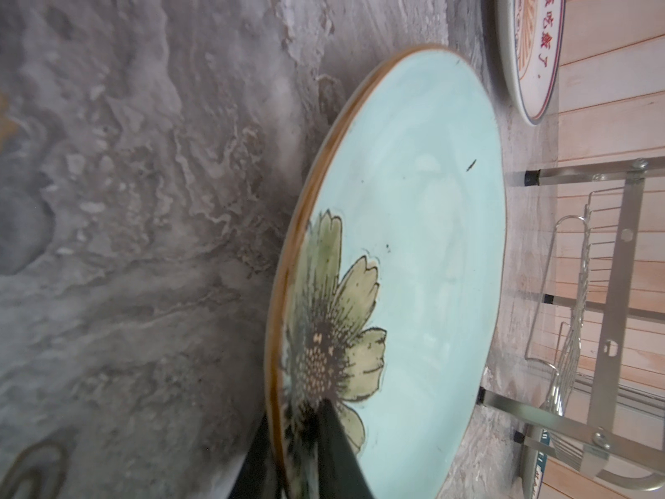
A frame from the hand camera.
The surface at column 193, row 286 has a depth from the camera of 7 centimetres.
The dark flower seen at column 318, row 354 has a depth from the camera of 9 centimetres.
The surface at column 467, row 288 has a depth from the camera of 19 centimetres.
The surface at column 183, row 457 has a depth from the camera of 7 centimetres.
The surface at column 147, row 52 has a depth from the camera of 6 centimetres.
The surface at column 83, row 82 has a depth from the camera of 5 centimetres.
